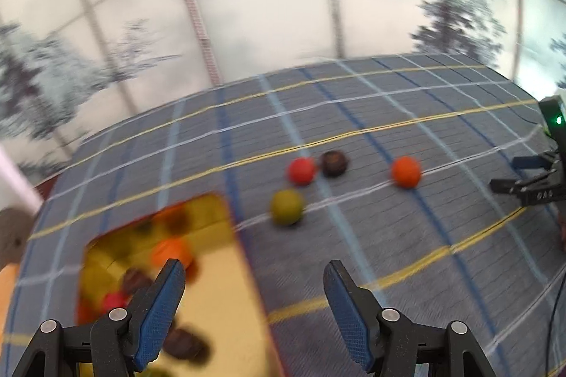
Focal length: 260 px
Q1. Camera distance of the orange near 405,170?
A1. 0.249 metres.

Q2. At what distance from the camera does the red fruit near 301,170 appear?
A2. About 0.290 metres.

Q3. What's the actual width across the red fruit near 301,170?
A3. Close to 0.034 metres.

